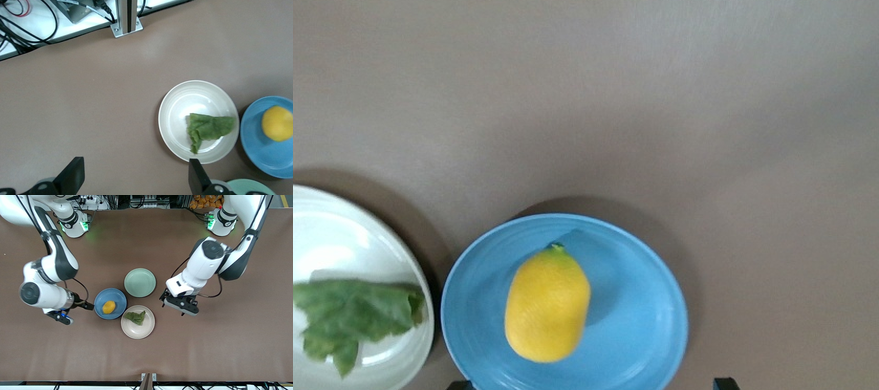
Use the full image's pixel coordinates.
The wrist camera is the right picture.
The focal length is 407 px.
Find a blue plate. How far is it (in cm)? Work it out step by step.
Pixel: (640, 347)
Opposite edges: (440, 319), (687, 319)
Size in pixels = 687 - 440 = 247 px
Actual size ≈ 20.5 cm
Depth = focal length · actual size / size in pixels = 407 · 20.5 / 247 = 33.8 cm
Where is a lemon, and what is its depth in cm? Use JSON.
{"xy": [546, 305], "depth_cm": 28.1}
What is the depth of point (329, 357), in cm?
37.2
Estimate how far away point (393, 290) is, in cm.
32.8
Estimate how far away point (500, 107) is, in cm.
30.1
